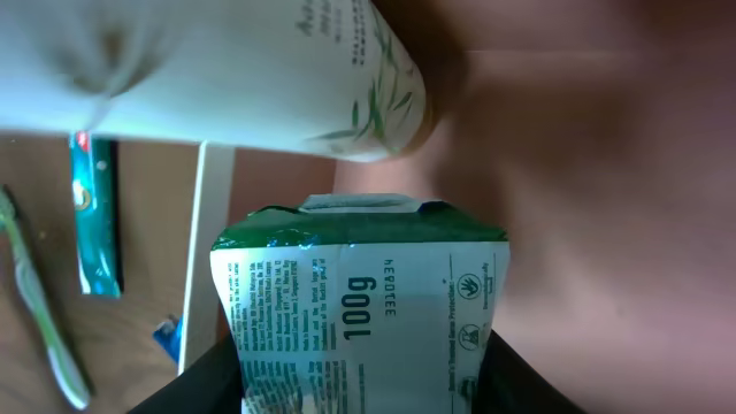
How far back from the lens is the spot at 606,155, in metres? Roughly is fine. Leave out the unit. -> 0.15
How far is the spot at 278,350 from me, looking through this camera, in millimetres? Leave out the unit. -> 71
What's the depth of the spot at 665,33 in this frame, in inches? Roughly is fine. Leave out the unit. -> 5
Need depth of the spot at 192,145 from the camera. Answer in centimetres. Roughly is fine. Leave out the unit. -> 23
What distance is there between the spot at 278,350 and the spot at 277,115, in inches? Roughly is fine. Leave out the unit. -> 2
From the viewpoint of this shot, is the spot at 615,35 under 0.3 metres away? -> Yes.
